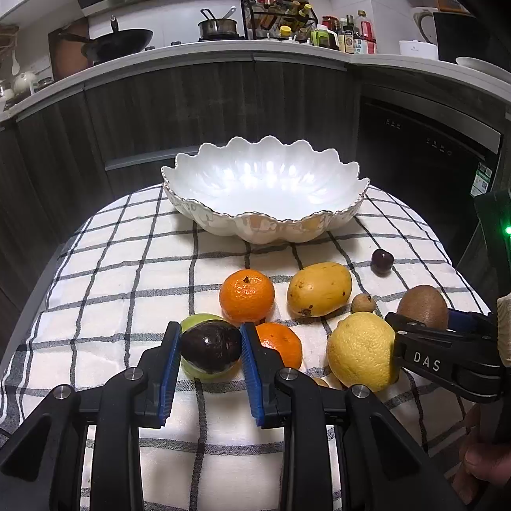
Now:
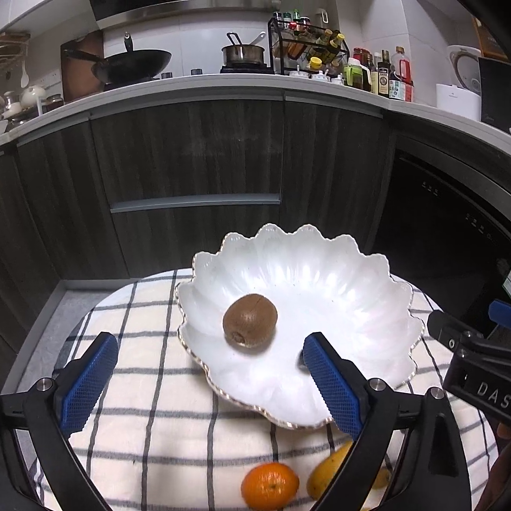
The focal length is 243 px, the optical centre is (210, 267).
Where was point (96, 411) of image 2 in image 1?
[94, 270]
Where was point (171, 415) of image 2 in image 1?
[158, 260]
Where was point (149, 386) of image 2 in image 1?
[140, 247]
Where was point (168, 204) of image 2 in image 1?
[157, 157]
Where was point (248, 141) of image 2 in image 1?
[224, 96]
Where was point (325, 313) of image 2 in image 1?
[288, 194]
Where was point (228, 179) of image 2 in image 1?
[209, 130]
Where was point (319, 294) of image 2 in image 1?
[283, 184]
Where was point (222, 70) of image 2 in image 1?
[199, 41]
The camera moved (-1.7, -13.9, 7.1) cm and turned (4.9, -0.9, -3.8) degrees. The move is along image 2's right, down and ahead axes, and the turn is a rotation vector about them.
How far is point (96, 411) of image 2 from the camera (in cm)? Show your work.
In image 1: (94, 270)
Lens distortion: too large to triangulate
Depth by eye ≈ 21.1 cm
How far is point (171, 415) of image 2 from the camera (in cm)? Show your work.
In image 1: (158, 260)
Lens distortion: too large to triangulate
Depth by eye ≈ 21.3 cm
